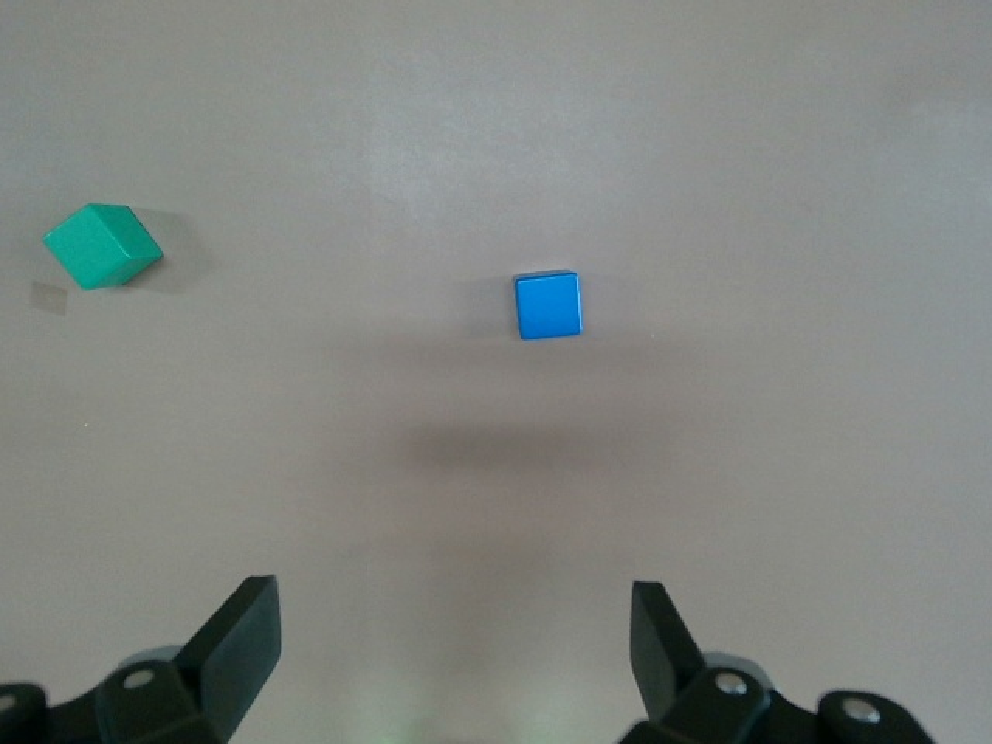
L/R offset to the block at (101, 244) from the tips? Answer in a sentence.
The sideways correction needed to align the end effector with the block at (101, 244) is 0.292 m to the left.

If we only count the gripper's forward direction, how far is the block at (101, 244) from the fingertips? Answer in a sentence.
Depth-wise, along the approach, the block at (101, 244) lies in front of the fingers by 0.311 m.

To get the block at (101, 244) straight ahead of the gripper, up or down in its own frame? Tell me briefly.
Move up.

